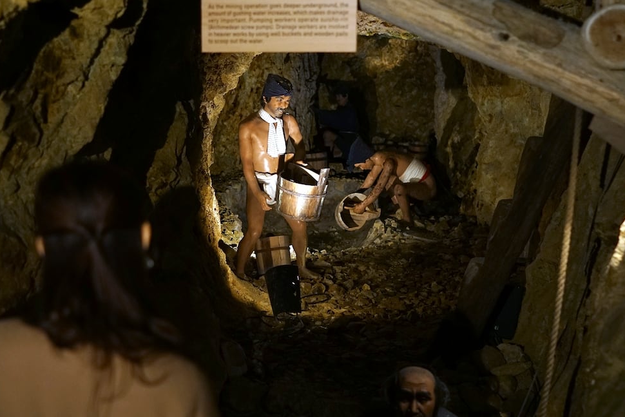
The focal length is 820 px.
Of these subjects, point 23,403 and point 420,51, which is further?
point 420,51

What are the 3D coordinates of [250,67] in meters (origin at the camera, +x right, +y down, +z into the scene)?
(-1.11, -2.53, 14.73)

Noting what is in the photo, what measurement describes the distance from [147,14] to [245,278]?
4227mm

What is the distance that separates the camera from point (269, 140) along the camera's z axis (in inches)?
370

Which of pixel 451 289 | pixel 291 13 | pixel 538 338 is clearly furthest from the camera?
pixel 451 289

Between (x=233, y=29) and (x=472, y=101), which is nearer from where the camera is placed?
(x=233, y=29)

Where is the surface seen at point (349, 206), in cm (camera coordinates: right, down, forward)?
(52, -3, 1180)

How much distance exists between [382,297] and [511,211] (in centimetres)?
244

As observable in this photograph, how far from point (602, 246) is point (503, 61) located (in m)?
2.07

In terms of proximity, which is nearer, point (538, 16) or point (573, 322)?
point (538, 16)

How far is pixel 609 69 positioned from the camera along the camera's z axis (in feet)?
13.2

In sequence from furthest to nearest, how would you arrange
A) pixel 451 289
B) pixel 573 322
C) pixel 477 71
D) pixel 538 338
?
1. pixel 477 71
2. pixel 451 289
3. pixel 538 338
4. pixel 573 322

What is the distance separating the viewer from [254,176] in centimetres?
927

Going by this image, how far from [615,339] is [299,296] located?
14.0 ft

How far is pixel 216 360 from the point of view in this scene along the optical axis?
684 centimetres

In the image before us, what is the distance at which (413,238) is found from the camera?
1162cm

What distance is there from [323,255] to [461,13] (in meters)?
6.86

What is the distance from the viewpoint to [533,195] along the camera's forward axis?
699 centimetres

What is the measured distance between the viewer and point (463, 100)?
13709 millimetres

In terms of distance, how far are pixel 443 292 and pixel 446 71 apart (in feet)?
18.6

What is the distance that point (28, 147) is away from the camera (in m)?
4.81

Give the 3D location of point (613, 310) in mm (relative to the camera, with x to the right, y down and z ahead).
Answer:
(1706, 583, 4873)

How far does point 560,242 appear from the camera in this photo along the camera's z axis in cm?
680
